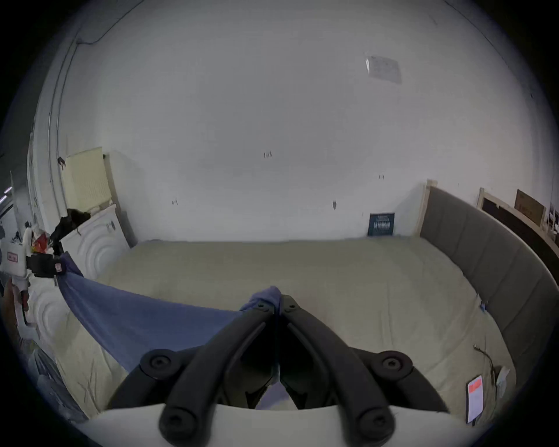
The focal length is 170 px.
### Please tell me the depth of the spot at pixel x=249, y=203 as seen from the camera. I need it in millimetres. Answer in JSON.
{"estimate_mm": 906}

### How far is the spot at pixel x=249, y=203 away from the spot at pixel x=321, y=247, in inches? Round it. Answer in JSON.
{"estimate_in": 18}

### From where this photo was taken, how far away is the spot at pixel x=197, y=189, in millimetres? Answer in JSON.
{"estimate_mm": 894}

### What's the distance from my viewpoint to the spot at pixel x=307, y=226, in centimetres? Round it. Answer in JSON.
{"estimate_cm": 94}

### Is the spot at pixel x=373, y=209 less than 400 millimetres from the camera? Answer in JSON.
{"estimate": false}

